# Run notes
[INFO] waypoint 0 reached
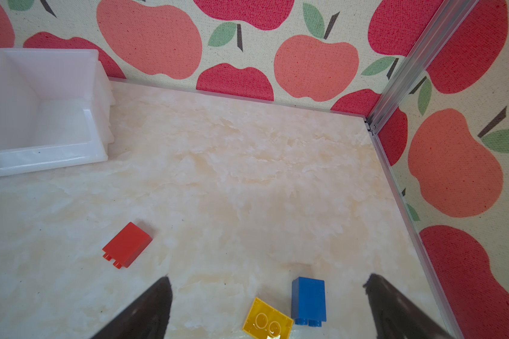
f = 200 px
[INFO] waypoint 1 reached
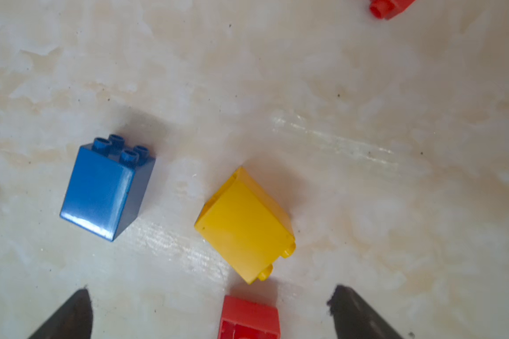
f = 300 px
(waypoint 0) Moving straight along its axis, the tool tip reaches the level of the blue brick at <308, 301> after 8.0 cm.
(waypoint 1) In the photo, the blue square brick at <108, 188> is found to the left of the gripper.
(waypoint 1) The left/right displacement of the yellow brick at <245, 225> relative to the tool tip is 1.8 cm to the right.
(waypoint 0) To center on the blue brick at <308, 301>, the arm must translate right.
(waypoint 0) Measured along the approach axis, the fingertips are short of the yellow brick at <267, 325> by 6.4 cm.
